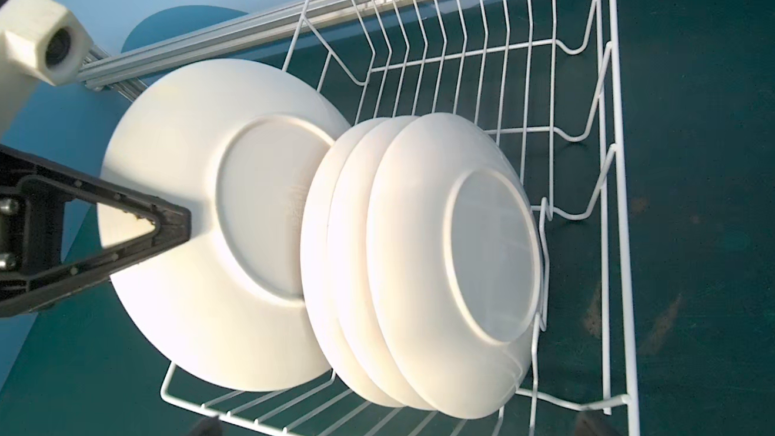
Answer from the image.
(1) In this wrist-cam shot, should you move up or down to point straight at the round white plate near [223, 138]?
1) down
2) up
Solution: 2
(2) How far from the camera would you say the round white plate near [223, 138] is?
1) 35.2 cm
2) 21.2 cm
3) 12.8 cm
Solution: 2
(3) Should you shift left or right to be lined up with the round white plate near [223, 138]?
1) left
2) right
Solution: 1
